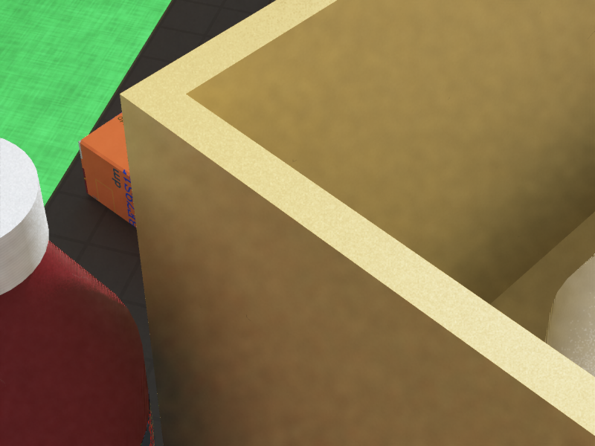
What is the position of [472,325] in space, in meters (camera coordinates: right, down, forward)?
(0.027, 0.016, 0.185)

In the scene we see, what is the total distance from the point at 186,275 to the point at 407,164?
0.273ft

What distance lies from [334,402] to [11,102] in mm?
1622

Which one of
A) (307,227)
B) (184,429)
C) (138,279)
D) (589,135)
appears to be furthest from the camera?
(138,279)

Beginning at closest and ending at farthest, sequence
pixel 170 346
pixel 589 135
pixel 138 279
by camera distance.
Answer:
pixel 170 346 < pixel 589 135 < pixel 138 279

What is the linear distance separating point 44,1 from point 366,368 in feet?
5.984

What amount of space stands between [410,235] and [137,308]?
11.7cm

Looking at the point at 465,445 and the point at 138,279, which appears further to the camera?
the point at 138,279

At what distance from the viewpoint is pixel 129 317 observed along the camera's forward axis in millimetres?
251

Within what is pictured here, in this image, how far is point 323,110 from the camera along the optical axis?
0.259 metres

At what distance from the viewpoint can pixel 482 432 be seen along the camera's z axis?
19.2 cm

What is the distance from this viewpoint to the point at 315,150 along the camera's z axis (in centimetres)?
26.6

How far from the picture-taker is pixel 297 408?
0.237 metres

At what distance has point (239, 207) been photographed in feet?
0.691

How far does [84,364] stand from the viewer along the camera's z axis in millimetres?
228

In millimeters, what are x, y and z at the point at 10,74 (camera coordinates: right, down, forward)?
(-432, -223, 1818)

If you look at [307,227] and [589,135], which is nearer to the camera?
[307,227]

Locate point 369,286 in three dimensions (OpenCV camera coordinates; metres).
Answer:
(0.011, 0.010, 0.194)

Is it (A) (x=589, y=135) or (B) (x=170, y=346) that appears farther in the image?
(A) (x=589, y=135)

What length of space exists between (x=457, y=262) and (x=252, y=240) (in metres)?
0.159

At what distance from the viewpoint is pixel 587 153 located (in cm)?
39.6

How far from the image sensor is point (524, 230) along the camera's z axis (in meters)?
0.391

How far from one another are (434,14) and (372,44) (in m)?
0.021
